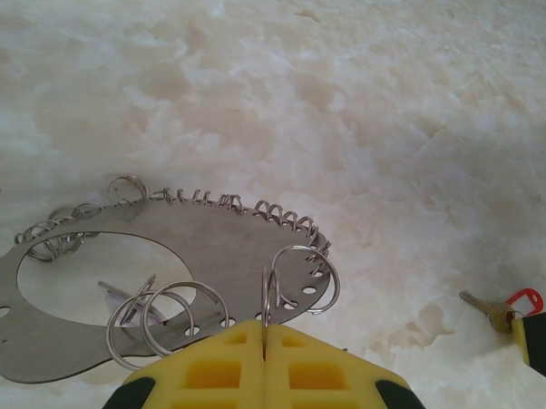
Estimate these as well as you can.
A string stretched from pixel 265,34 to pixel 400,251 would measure 0.230 m.
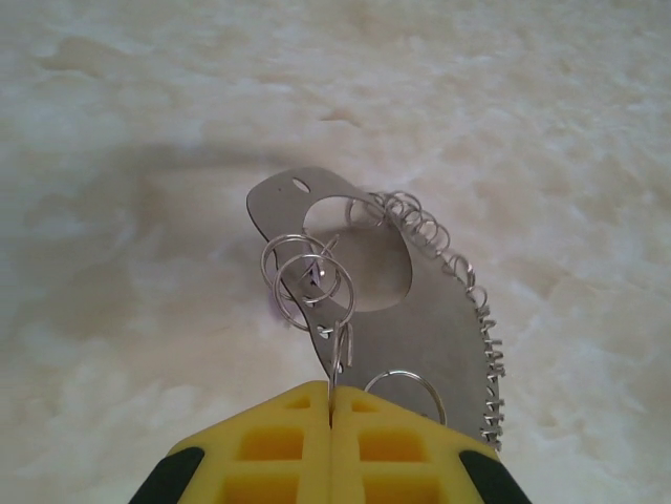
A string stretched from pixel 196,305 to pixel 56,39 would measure 0.175 m.
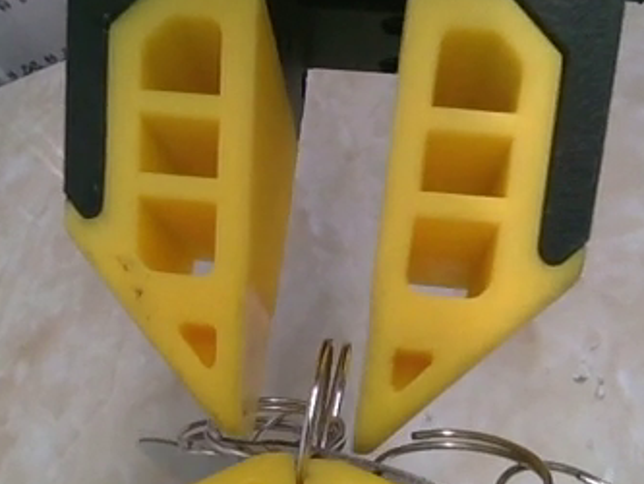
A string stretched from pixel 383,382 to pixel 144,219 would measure 0.039 m.
